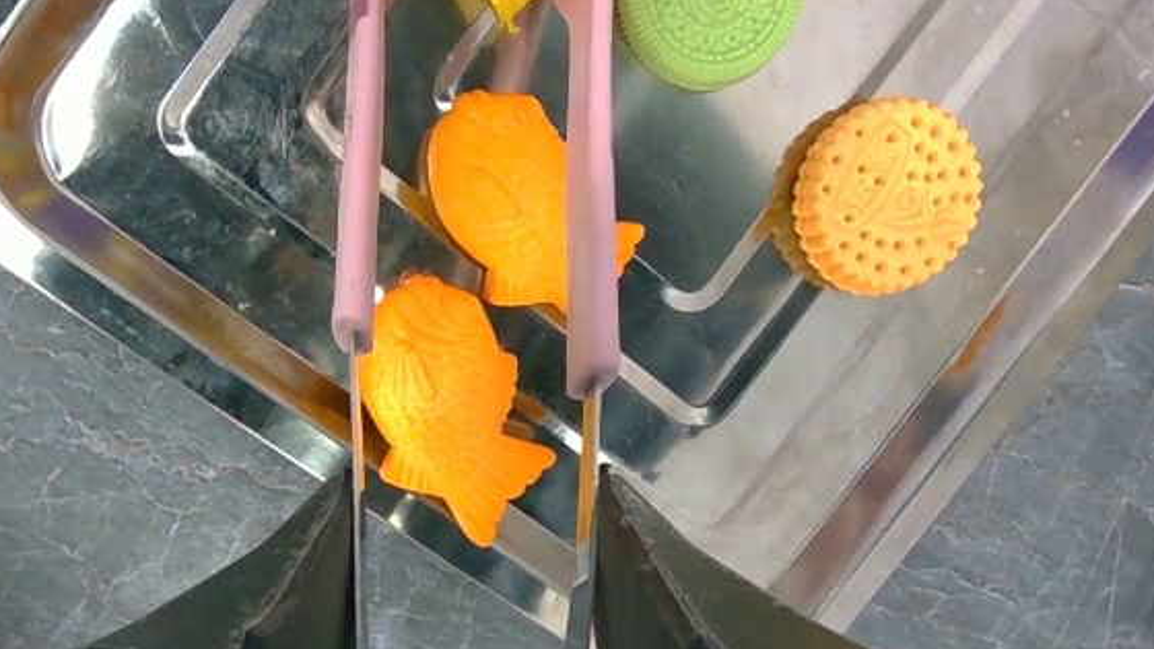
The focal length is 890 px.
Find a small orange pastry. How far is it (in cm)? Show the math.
Location: (435, 369)
Edges: (395, 286), (496, 535)
Apparent span = √((496 − 395)² + (535 − 286)²) = 269 px
Physical span ≈ 6.3 cm
Depth = focal length × physical span ÷ apparent span = 890 × 6.3 ÷ 269 = 20.8 cm
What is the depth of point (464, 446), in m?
0.20
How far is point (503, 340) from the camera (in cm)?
22.0
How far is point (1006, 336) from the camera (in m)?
0.24
